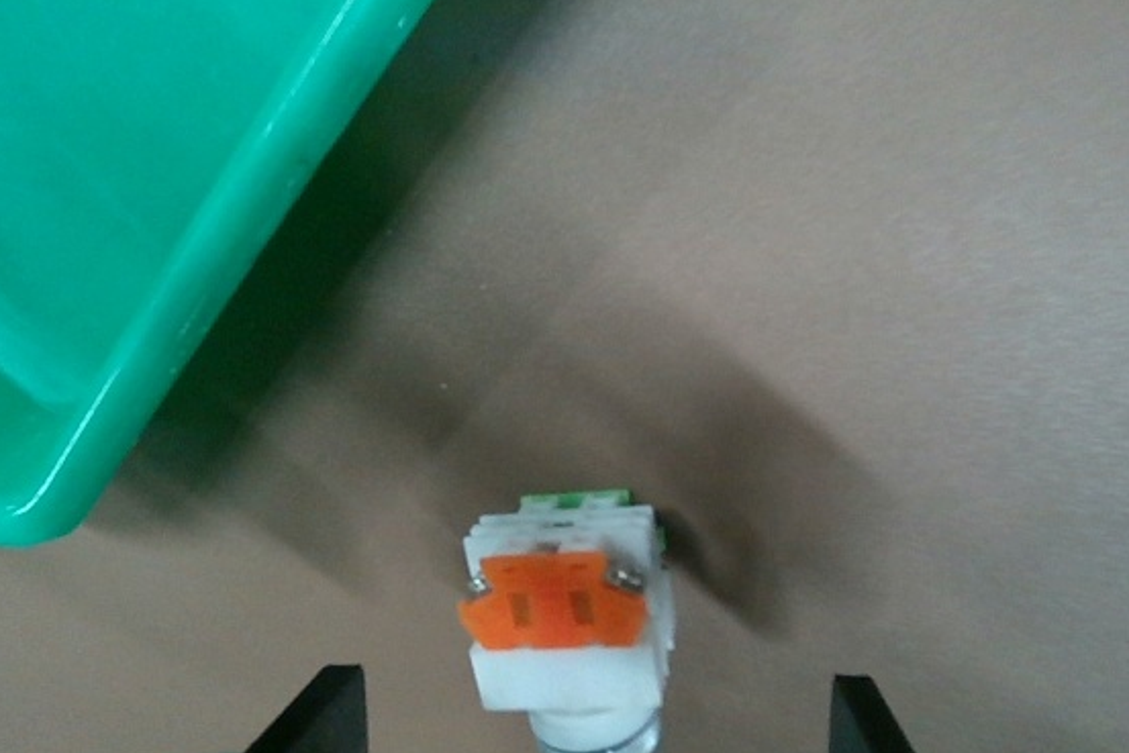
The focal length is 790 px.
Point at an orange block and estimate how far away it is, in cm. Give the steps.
Location: (554, 596)
Opposite edges: (461, 603), (641, 597)
Apparent size = √((641 - 461)² + (603 - 597)²) = 180 px
Real size ≈ 3.4 cm
Distance = focal length × real size / apparent size = 790 × 3.4 / 180 = 14.9 cm
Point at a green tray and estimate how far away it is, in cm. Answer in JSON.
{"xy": [182, 66], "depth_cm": 15.0}
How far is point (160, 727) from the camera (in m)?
0.210
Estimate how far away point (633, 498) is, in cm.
16.8
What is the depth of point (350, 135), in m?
0.149
